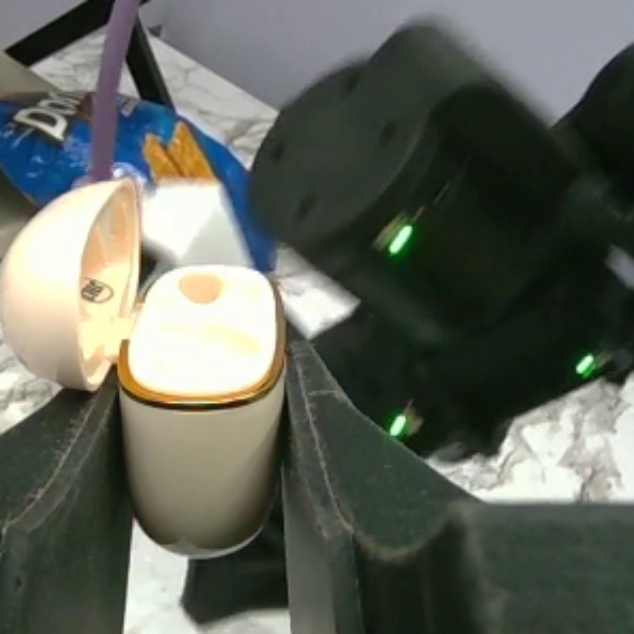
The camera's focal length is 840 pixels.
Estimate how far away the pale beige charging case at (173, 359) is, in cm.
11.2
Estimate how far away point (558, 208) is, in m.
0.215
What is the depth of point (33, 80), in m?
0.751
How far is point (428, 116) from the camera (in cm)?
19.1
